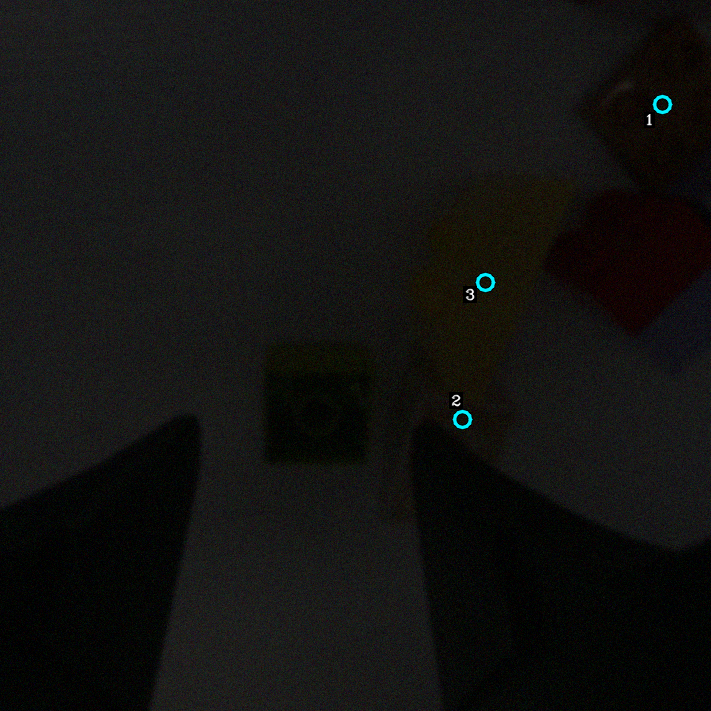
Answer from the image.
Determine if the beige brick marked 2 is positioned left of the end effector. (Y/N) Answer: N
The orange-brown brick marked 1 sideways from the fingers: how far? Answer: Right by 0.096 metres
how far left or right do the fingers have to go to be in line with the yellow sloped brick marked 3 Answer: Right by 0.046 metres
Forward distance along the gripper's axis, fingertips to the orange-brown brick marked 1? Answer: ~0.069 metres
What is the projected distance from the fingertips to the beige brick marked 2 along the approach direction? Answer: ~0.015 metres
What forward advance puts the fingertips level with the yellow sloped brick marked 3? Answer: ~0.027 metres
